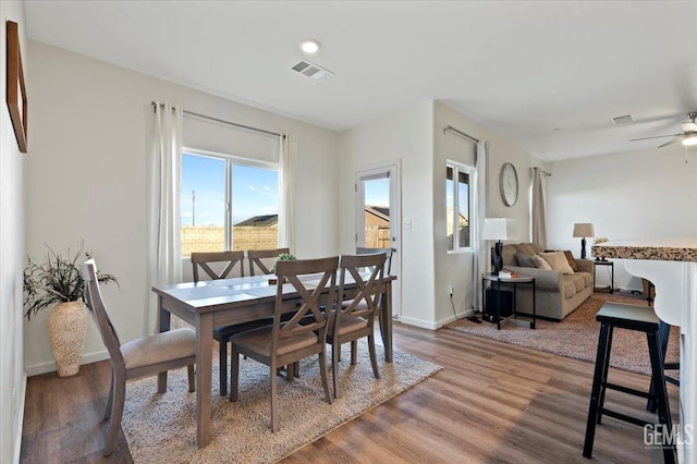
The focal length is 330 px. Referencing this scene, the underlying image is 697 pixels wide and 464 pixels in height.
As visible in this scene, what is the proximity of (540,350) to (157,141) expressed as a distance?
424 cm

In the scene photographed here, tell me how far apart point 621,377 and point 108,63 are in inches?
200

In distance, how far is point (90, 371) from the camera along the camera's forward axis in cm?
272

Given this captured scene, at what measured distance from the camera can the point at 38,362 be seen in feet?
8.70

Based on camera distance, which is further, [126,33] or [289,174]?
[289,174]

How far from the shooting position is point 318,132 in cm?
489

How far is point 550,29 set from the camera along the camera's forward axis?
8.55 feet

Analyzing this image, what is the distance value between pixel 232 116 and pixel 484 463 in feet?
12.9

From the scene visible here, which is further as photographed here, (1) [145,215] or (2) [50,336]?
(1) [145,215]

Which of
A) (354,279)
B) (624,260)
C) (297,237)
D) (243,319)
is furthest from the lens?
(297,237)

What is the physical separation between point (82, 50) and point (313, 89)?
2057mm

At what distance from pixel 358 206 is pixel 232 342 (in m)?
3.03

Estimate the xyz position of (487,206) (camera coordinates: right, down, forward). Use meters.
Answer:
(2.04, -0.38, 4.90)

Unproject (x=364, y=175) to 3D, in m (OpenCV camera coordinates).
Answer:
(0.22, -0.80, 4.76)

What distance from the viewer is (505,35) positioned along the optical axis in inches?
105

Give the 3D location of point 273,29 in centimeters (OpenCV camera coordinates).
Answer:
(-58, -157, 260)

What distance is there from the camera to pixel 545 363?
2912mm

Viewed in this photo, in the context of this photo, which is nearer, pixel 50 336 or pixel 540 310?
pixel 50 336

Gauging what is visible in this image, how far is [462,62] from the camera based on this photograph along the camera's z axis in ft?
10.2

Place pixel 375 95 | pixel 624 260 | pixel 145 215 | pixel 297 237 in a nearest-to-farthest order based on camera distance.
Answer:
1. pixel 624 260
2. pixel 145 215
3. pixel 375 95
4. pixel 297 237

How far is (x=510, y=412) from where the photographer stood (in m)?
2.11

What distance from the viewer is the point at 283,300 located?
2096 millimetres

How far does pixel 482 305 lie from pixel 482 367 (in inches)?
78.8
